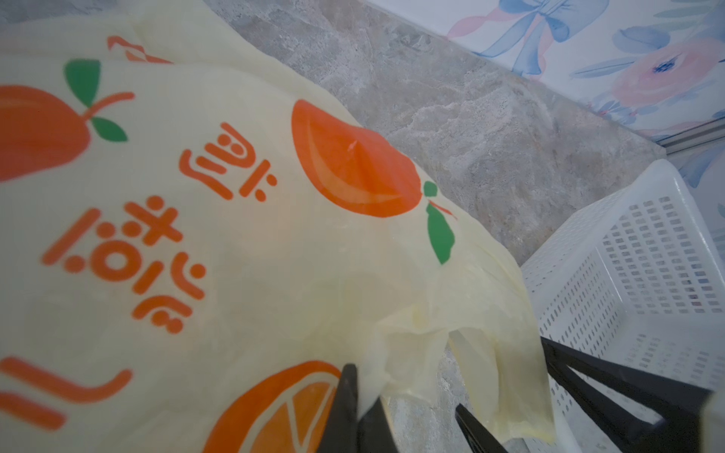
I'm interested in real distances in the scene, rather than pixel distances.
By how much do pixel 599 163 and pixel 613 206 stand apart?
0.705 feet

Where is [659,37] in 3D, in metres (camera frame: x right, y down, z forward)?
(0.420, -0.252, 0.353)

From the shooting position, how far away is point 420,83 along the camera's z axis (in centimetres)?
32.2

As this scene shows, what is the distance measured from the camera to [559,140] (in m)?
0.406

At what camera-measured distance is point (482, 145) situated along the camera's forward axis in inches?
13.51

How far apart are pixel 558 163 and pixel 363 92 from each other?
12.98 inches

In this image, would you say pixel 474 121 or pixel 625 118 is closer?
pixel 474 121

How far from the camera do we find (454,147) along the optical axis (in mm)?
326

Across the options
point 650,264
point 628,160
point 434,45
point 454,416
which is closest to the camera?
point 454,416

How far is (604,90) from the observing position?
0.442m

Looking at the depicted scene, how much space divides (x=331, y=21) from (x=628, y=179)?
0.572m

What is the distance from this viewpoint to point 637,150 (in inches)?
19.37

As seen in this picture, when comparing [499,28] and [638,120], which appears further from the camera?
[638,120]

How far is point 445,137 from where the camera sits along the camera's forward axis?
322 mm

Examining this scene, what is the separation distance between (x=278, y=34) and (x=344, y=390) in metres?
0.311

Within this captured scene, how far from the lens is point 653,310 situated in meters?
0.378

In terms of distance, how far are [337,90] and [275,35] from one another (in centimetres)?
7.8

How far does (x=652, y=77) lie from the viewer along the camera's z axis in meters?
0.412

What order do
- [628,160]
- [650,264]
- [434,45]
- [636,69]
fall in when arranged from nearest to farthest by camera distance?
[434,45], [650,264], [636,69], [628,160]

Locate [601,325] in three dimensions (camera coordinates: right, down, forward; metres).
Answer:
(0.366, 0.134, 0.380)

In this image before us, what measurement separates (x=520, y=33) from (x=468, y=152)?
0.627 ft

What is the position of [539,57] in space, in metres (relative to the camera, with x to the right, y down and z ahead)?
(0.283, -0.251, 0.394)

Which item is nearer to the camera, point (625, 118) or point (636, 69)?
point (636, 69)
